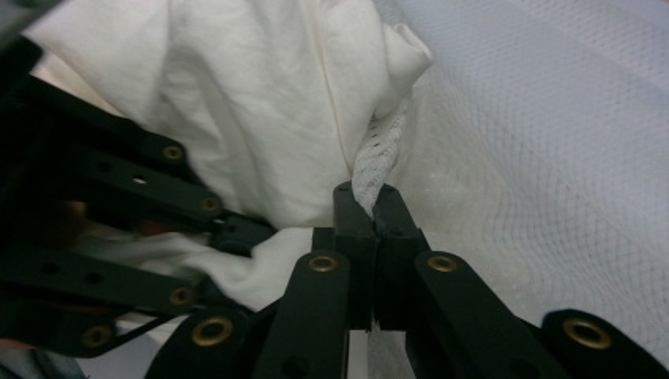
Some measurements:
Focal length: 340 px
**If you measured straight from the point at column 261, row 123 to the point at column 221, row 218 with a ruler, what would you get, in m?**
0.053 m.

**Give the depth of the point at column 261, row 123 relative to the camera. Report lengths in m.**
0.124 m.

**Roughly how far is the point at column 467, row 16 from the point at column 344, row 26 in the actual scene, in m?**
0.220 m.

**What is the distance between the camera and the point at column 475, row 190, in m?**
0.235 m.

**What is the distance between the camera and the point at column 488, row 150, in m?**
0.244 m.

**How far back from the lens is the point at column 344, row 26, in m?**
0.125 m.

